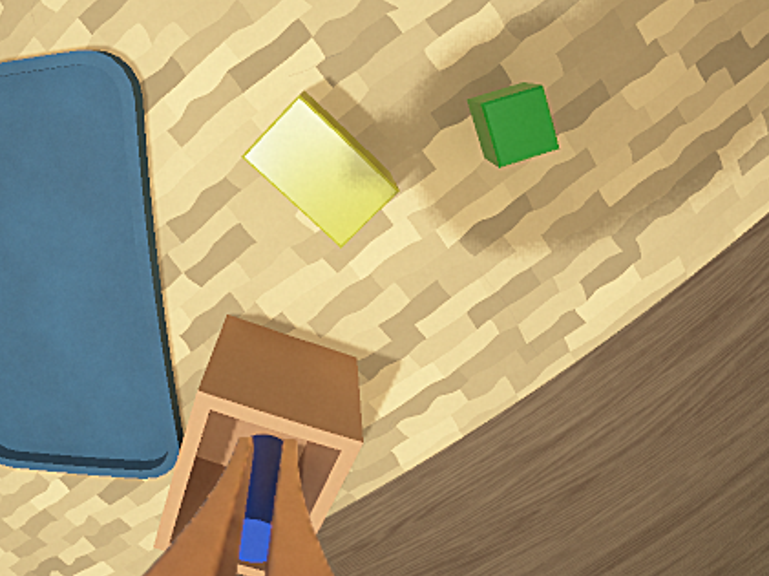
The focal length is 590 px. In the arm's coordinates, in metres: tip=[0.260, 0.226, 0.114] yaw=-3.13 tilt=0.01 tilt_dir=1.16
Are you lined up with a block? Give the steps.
Block: pixel (322, 169)
Spot straight below the gripper: (307, 202)
Gap right in the image ≈ 0.007 m
Gap up in the image ≈ 0.027 m
Image right, in the arm's axes = (cos(yaw), sin(yaw)) = (cos(-3.13), sin(-3.13)) = (-1.000, -0.012)
Image up, in the arm's axes = (-sin(yaw), cos(yaw)) = (0.012, -1.000)
Move = gap right × image right + gap up × image up = 0.007 × (-1.000, -0.012) + 0.027 × (0.012, -1.000) = (-0.007, -0.027) m
New position = tip + move = (0.260, 0.226) + (-0.007, -0.027) = (0.253, 0.199) m
Distance to move = √((-0.007)² + (-0.027)²) = 0.028 m
Lined up (within 0.02 m)? 0.028 ≥ 0.02, so no
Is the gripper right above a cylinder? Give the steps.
Cylinder: pixel (260, 498)
Spot straight below the gripper: (307, 202)
Gap right in the image ≈ -0.021 m
Gap up in the image ≈ -0.149 m
Image right, in the arm's axes = (cos(yaw), sin(yaw)) = (cos(-3.13), sin(-3.13)) = (-1.000, -0.012)
Image up, in the arm's axes = (-sin(yaw), cos(yaw)) = (0.012, -1.000)
Move = gap right × image right + gap up × image up = -0.021 × (-1.000, -0.012) + (-0.149) × (0.012, -1.000) = (0.019, 0.149) m
New position = tip + move = (0.260, 0.226) + (0.019, 0.149) = (0.279, 0.375) m
Distance to move = √(0.019² + 0.149²) = 0.150 m
Lined up (within 0.02 m)? 0.150 ≥ 0.02, so no
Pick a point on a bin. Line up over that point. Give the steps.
Bin: pixel (273, 397)
Spot straight below the gripper: (307, 202)
Gap right in the image ≈ -0.012 m
Gap up in the image ≈ -0.078 m
Image right, in the arm's axes = (cos(yaw), sin(yaw)) = (cos(-3.13), sin(-3.13)) = (-1.000, -0.012)
Image up, in the arm's axes = (-sin(yaw), cos(yaw)) = (0.012, -1.000)
Move = gap right × image right + gap up × image up = -0.012 × (-1.000, -0.012) + (-0.078) × (0.012, -1.000) = (0.011, 0.078) m
New position = tip + move = (0.260, 0.226) + (0.011, 0.078) = (0.271, 0.304) m
Distance to move = √(0.011² + 0.078²) = 0.079 m
Lined up before the move (within 0.02 m)? 0.079 ≥ 0.02, so no
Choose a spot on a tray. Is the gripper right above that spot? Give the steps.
Tray: pixel (44, 262)
Spot straight below the gripper: (307, 202)
Gap right in the image ≈ -0.155 m
Gap up in the image ≈ -0.037 m
Image right, in the arm's axes = (cos(yaw), sin(yaw)) = (cos(-3.13), sin(-3.13)) = (-1.000, -0.012)
Image up, in the arm's axes = (-sin(yaw), cos(yaw)) = (0.012, -1.000)
Move = gap right × image right + gap up × image up = -0.155 × (-1.000, -0.012) + (-0.037) × (0.012, -1.000) = (0.155, 0.039) m
New position = tip + move = (0.260, 0.226) + (0.155, 0.039) = (0.415, 0.265) m
Distance to move = √(0.155² + 0.039²) = 0.160 m
Lined up (within 0.02 m)? 0.160 ≥ 0.02, so no
